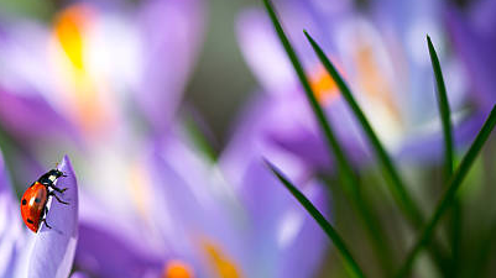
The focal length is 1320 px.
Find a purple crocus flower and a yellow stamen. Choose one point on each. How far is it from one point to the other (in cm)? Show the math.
Purple crocus flower: pixel (210, 250), depth ~ 17.6 cm
Yellow stamen: pixel (78, 67), depth ~ 21.6 cm
Offset across the image ~ 3.3 cm
Depth offset = 21.6 - 17.6 = 4.0 cm
Straight-line distance = sqrt(offset across the image**2 + depth offset**2) = sqrt(3.3**2 + 4.0**2) = 5.2 cm
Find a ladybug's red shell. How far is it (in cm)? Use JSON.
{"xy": [34, 205], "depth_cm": 15.0}
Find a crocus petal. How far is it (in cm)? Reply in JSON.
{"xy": [171, 31], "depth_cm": 20.8}
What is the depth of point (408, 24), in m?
0.210
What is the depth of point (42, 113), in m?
0.201
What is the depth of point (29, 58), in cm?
23.6
